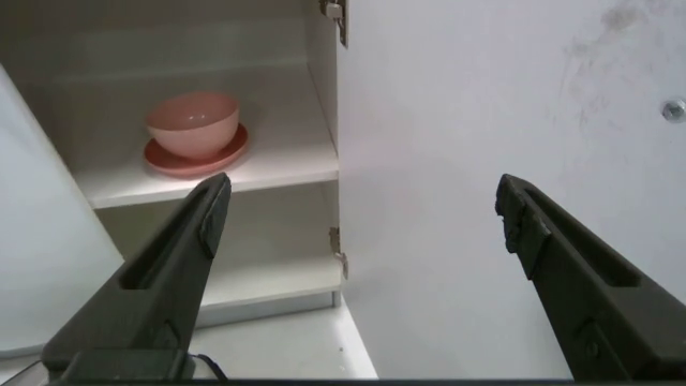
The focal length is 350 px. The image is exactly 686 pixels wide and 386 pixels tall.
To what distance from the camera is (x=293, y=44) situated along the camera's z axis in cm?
83.2

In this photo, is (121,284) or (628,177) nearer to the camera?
(121,284)

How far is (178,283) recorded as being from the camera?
0.084 metres

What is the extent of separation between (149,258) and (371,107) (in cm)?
29.3

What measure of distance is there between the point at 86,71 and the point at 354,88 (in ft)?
2.415

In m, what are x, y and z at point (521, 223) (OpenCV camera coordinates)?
(0.055, 0.009, 0.105)

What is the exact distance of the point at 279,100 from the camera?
68.0cm

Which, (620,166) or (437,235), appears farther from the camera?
(437,235)

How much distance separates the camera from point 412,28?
0.805 ft

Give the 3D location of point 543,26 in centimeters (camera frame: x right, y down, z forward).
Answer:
(8.9, -7.4, 15.0)

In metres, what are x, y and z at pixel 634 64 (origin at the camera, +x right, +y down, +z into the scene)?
(0.104, -0.047, 0.122)

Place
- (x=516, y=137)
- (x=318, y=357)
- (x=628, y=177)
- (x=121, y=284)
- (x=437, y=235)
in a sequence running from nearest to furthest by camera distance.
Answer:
1. (x=121, y=284)
2. (x=628, y=177)
3. (x=516, y=137)
4. (x=437, y=235)
5. (x=318, y=357)

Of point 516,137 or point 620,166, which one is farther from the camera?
point 516,137

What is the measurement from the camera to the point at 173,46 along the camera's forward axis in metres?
0.787

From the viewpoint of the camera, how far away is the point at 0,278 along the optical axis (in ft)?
1.699

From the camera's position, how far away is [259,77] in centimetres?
75.9

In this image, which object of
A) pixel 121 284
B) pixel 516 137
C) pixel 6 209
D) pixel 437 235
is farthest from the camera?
pixel 6 209

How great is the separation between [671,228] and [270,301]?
713 millimetres

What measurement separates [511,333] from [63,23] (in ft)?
3.126

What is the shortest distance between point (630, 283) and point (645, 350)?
0.066 feet

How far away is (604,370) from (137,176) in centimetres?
58.2

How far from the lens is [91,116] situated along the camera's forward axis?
2.144 feet

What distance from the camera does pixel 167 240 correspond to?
92 millimetres
